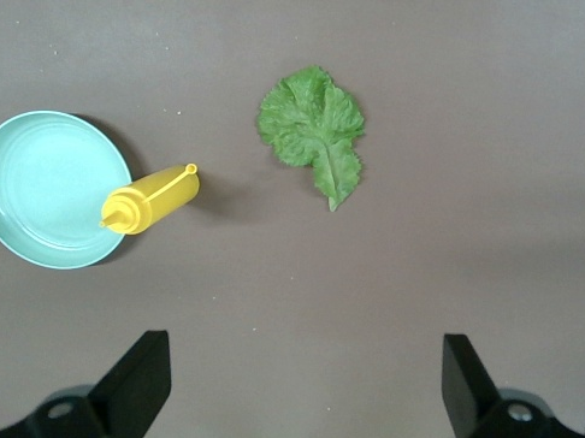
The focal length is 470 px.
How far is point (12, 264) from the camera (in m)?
0.612
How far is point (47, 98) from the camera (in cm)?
56.9
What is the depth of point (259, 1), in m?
0.538
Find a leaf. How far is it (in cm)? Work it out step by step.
Position in the image: (309, 119)
Opposite edges: (275, 88), (359, 170)
Span in pixels = √((359 − 275)² + (170 − 88)²) = 117 px
True span ≈ 13.9 cm
Depth = focal length × true span ÷ span in pixels = 470 × 13.9 ÷ 117 = 55.8 cm
